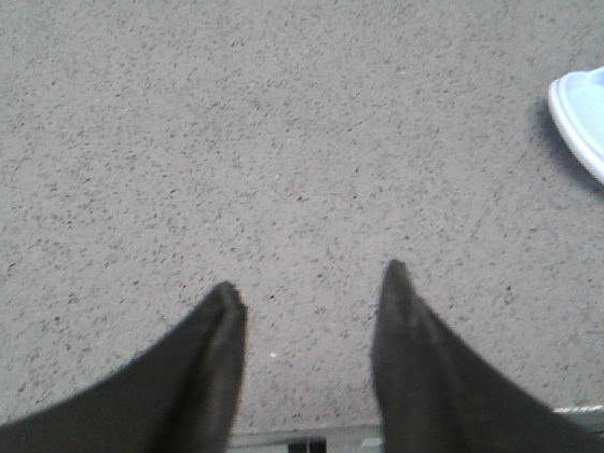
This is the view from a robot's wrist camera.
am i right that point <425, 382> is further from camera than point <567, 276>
No.
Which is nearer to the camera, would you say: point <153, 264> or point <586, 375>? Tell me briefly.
Looks like point <586, 375>.
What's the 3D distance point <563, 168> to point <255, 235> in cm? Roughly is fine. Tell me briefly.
The distance is about 19 cm.
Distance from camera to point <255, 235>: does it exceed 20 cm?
Yes.
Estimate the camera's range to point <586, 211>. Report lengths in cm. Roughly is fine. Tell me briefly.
Roughly 31 cm from the viewpoint.
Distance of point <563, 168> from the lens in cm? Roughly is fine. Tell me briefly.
Around 32 cm.
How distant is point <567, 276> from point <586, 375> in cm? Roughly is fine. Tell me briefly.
About 5 cm.
